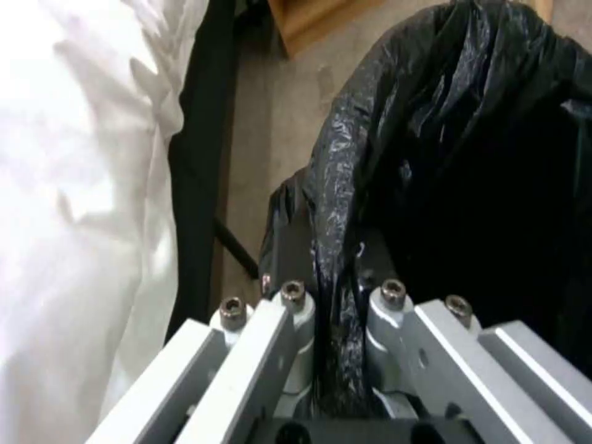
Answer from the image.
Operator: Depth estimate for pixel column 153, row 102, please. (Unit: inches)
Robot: Pixel column 153, row 102 is at a depth of 13.6 in.
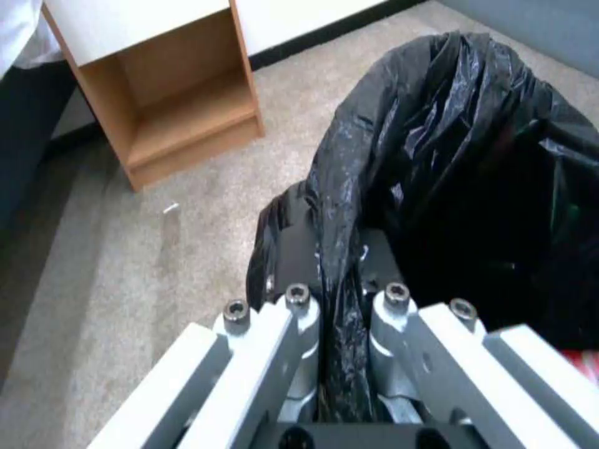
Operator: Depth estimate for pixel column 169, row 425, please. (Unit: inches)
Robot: Pixel column 169, row 425 is at a depth of 2.5 in.
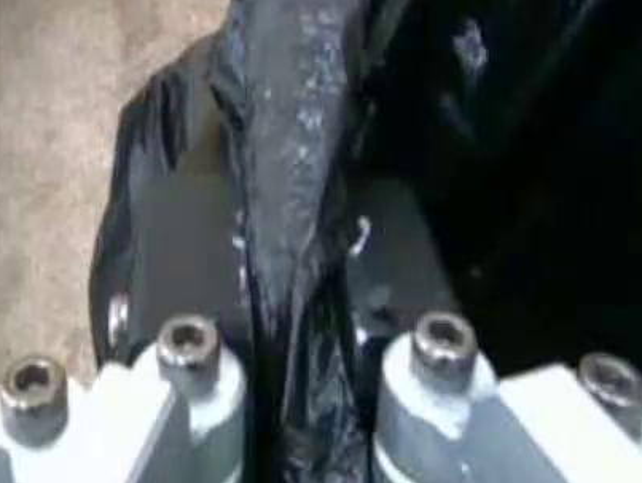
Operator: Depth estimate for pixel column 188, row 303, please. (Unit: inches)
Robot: Pixel column 188, row 303 is at a depth of 3.8 in.
